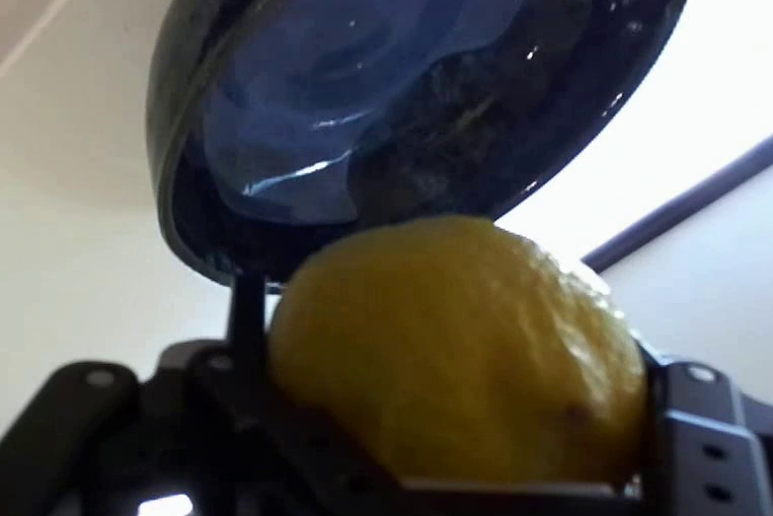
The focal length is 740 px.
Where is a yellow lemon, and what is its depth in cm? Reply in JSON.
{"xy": [452, 340], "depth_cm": 11.9}
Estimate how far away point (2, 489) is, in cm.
9.0
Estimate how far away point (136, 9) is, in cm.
23.7
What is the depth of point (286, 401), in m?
0.110
